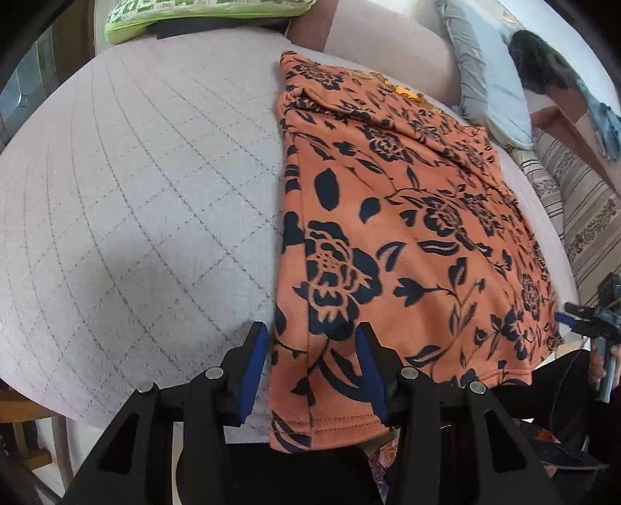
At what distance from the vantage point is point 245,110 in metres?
0.205

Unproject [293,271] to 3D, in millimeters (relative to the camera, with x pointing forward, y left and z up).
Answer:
(136, 9, -3)

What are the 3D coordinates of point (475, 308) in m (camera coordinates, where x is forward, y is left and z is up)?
(0.159, -0.136, -0.034)

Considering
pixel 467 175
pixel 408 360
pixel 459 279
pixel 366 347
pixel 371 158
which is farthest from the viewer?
pixel 467 175

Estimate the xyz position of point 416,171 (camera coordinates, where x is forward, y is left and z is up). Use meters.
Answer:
(0.230, -0.117, 0.104)

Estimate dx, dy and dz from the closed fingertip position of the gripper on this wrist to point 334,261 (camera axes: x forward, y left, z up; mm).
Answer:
(12, -15, 38)

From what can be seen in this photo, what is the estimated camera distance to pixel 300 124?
199 mm

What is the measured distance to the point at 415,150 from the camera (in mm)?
257

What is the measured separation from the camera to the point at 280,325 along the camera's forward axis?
12.7cm

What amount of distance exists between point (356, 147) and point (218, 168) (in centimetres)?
13.5

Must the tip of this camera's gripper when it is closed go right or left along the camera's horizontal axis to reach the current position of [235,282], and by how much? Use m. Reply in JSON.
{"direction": "left", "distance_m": 0.043}

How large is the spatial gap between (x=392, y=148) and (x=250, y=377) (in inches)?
10.27

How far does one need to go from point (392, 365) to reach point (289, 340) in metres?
0.061

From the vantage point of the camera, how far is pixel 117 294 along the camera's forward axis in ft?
0.361

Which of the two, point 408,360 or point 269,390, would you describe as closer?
point 269,390

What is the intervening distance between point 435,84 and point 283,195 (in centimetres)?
71.4

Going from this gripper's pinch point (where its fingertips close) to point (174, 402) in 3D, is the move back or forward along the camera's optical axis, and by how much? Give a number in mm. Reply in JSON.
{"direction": "back", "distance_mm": 70}

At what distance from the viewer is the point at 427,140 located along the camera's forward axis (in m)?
0.266

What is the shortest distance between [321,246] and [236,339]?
0.074m

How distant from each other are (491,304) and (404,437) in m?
0.182

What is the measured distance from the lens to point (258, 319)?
0.132 metres

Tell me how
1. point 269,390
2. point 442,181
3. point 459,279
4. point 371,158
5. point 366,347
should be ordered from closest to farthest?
point 366,347, point 269,390, point 459,279, point 371,158, point 442,181

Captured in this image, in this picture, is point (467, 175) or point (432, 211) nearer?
point (432, 211)

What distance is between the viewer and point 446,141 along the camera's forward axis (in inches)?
11.74

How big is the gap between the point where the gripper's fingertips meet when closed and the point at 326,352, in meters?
0.016

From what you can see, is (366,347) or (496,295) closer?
(366,347)

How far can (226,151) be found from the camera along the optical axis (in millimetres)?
171
